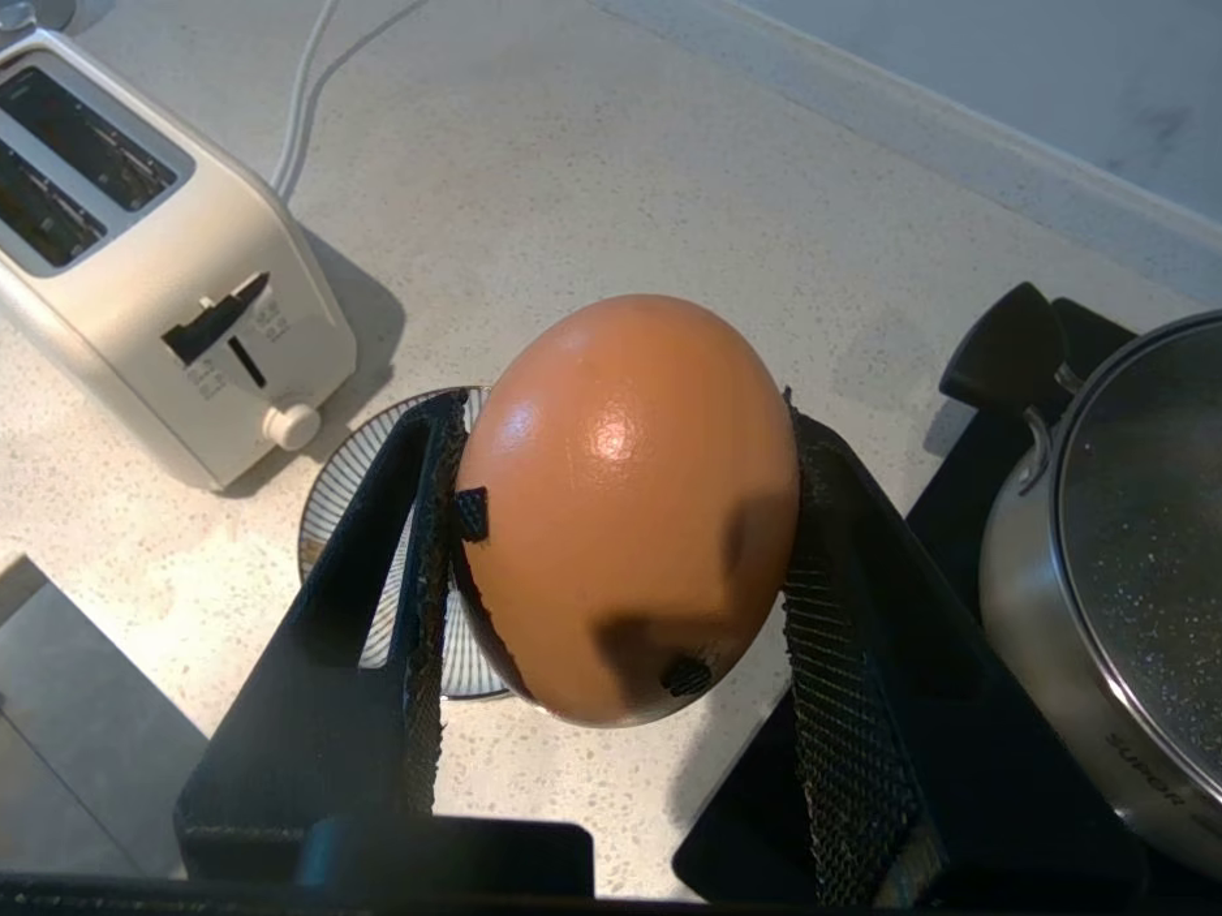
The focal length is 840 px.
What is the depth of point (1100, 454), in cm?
35.4
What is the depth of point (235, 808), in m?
0.07
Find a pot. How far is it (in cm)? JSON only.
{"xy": [1199, 613], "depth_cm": 32.5}
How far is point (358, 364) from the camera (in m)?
0.54
